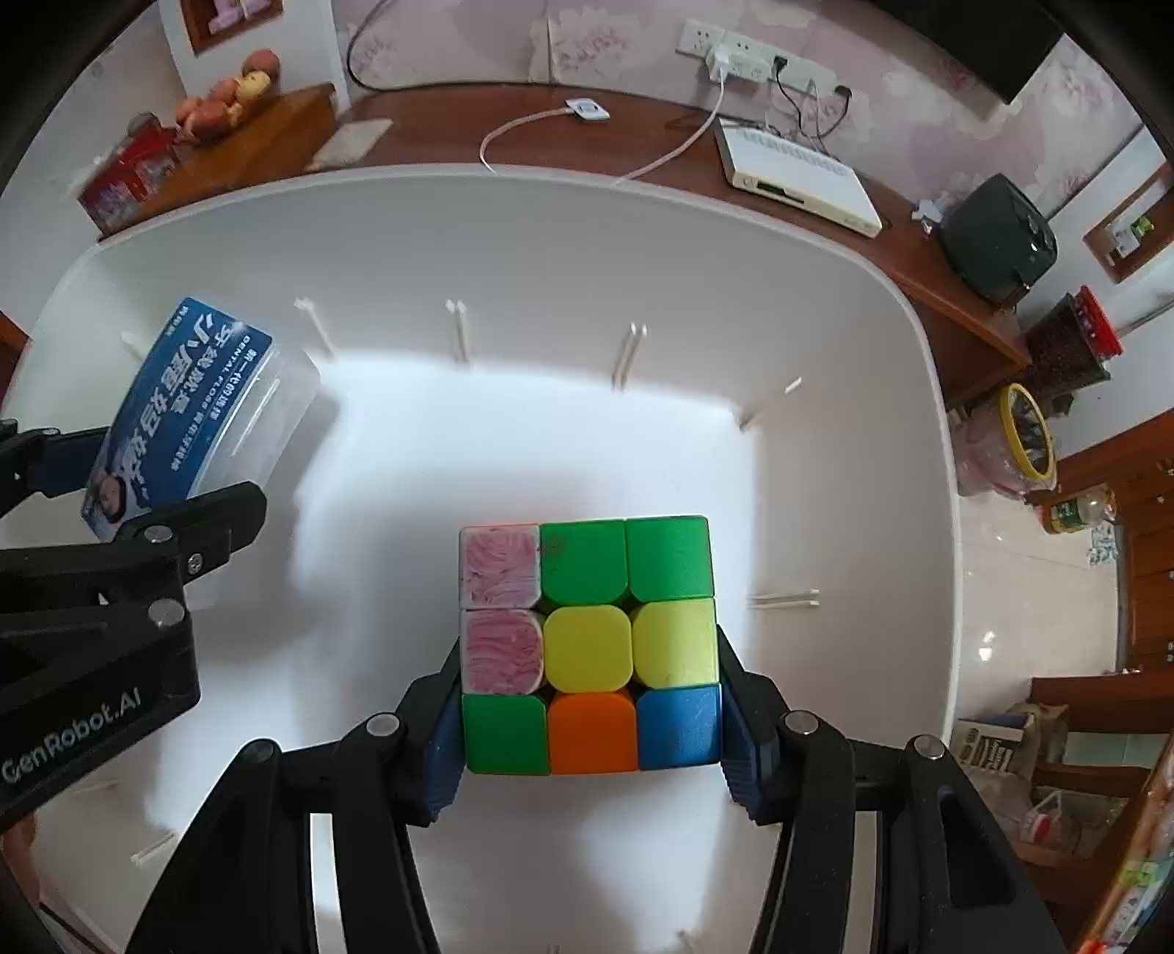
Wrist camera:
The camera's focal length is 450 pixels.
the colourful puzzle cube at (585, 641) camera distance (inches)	3.4
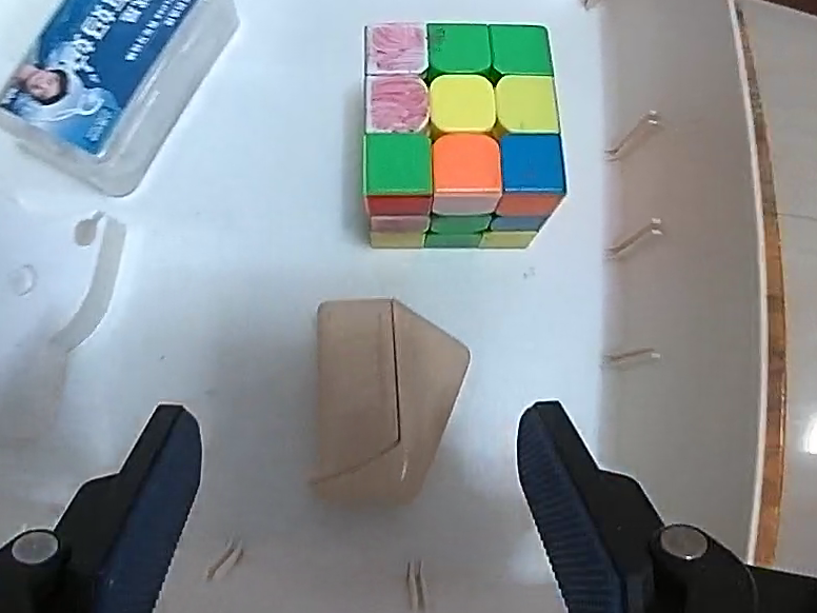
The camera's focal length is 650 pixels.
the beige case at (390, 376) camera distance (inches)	7.1
